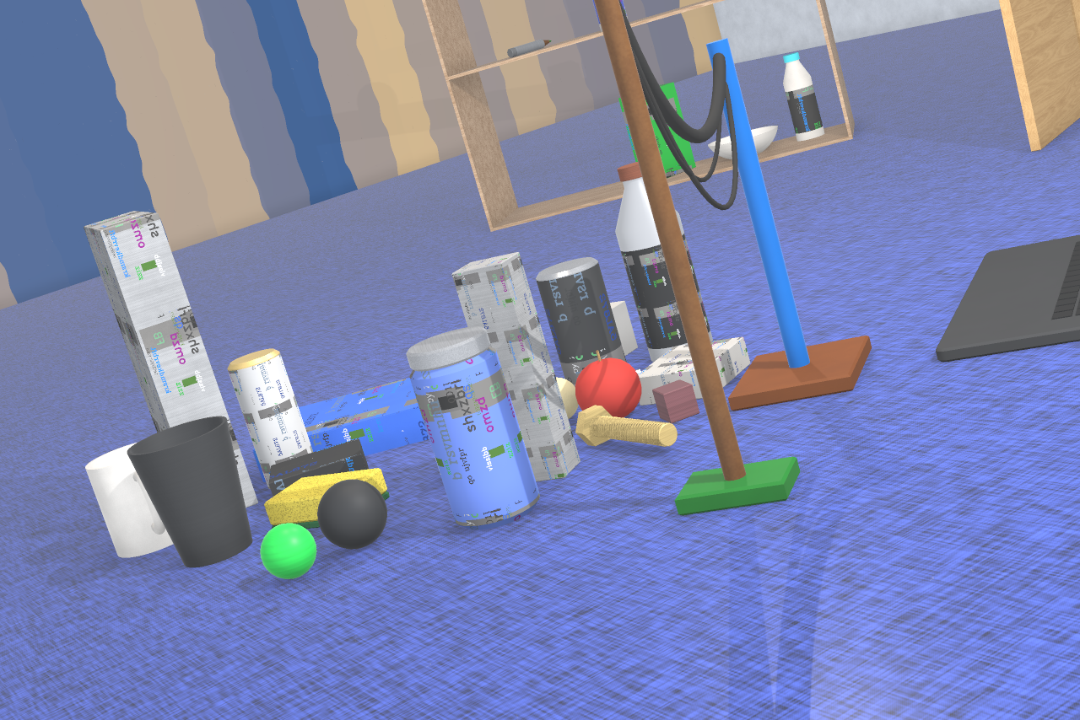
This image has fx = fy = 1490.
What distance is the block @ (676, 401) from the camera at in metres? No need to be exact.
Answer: about 1.3 m
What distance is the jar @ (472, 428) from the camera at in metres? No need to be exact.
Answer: about 1.1 m
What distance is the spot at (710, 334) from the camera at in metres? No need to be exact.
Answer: about 1.5 m
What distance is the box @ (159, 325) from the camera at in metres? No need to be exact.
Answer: about 1.4 m
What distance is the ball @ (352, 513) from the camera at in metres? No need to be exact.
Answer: about 1.2 m
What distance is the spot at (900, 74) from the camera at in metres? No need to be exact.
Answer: about 3.6 m
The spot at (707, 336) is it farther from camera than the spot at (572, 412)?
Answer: no
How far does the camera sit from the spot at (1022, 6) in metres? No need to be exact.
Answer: about 2.1 m
